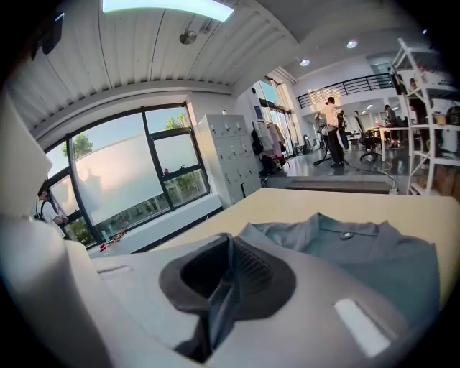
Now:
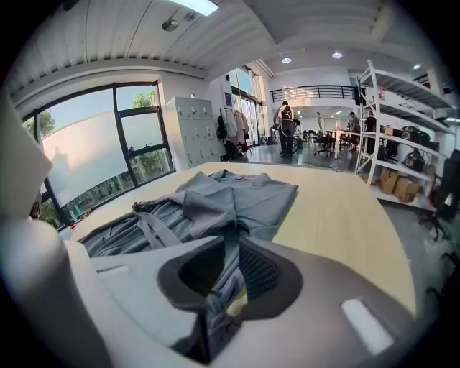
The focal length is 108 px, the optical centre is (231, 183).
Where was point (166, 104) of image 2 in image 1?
[198, 123]
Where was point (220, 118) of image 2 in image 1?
[254, 133]
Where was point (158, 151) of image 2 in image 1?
[193, 171]
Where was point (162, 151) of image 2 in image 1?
[197, 171]
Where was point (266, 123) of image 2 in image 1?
[298, 132]
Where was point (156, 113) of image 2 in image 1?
[188, 134]
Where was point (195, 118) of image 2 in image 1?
[229, 135]
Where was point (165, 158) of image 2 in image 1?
[201, 178]
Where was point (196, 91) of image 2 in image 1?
[226, 107]
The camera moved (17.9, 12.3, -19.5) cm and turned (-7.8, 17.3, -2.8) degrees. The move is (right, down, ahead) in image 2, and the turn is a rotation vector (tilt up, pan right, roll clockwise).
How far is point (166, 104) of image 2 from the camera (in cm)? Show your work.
Same point in image 1: (198, 123)
Lens distortion: too large to triangulate
Estimated depth ≈ 165.9 cm
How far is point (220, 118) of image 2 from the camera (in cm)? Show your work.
Same point in image 1: (254, 133)
Lens distortion: too large to triangulate
Estimated depth ≈ 268.4 cm
